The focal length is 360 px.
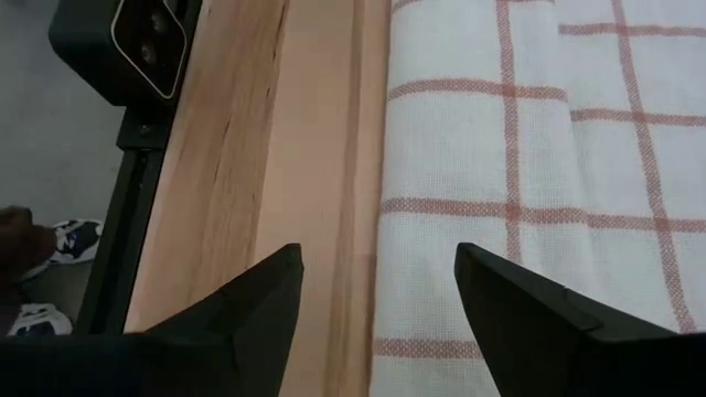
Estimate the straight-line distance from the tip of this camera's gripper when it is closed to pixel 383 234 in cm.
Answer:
4.9

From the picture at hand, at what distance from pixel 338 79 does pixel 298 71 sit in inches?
0.91

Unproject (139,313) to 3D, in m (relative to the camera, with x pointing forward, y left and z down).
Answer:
(0.156, 0.093, 0.050)

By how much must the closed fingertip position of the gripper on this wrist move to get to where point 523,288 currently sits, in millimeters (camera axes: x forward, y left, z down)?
(-36, -25, 0)

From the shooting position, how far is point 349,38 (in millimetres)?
205

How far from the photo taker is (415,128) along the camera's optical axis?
0.170 meters

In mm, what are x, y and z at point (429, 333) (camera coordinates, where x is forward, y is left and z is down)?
(144, -32, 54)

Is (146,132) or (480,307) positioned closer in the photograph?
(480,307)

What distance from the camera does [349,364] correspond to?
0.147 m

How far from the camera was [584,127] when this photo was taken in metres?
0.173

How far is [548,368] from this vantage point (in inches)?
2.57

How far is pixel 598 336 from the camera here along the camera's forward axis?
0.181 ft

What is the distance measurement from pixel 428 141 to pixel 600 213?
0.083 meters

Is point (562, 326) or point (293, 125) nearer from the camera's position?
point (562, 326)

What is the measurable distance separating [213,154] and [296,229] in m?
0.060

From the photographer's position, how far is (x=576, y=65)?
0.604 feet

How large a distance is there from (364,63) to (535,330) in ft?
0.547

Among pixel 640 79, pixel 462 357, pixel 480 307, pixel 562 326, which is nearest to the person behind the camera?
pixel 562 326

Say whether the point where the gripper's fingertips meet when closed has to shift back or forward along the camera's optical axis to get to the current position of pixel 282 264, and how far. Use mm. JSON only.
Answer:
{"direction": "back", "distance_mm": 22}

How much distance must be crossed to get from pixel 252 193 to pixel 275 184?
12mm

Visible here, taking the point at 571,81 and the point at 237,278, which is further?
the point at 571,81

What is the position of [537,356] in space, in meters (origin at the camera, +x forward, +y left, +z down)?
(0.068, -0.036, 0.030)

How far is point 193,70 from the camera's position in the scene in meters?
0.200

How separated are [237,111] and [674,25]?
0.238m

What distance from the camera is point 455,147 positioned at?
0.541ft

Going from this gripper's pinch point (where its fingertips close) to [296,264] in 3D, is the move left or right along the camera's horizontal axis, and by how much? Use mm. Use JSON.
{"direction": "left", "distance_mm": 25}

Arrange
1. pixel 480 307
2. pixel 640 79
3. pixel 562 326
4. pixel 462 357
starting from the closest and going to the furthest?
1. pixel 562 326
2. pixel 480 307
3. pixel 462 357
4. pixel 640 79
